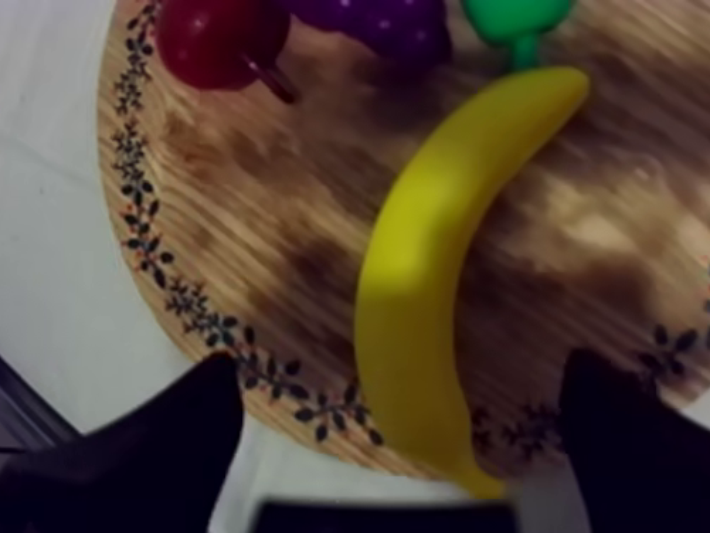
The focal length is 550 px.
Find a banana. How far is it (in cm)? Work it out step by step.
Position in the image: (427, 270)
Edges: (414, 462), (494, 84)
Size in pixels = sqrt((494 - 414)^2 + (462 - 84)^2) = 386 px
Real size: about 12.4 cm
Depth = focal length * real size / size in pixels = 550 * 12.4 / 386 = 17.7 cm
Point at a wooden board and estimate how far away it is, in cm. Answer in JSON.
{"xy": [214, 177], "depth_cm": 21.4}
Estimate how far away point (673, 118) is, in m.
0.169
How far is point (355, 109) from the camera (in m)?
0.200
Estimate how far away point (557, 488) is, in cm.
20.0
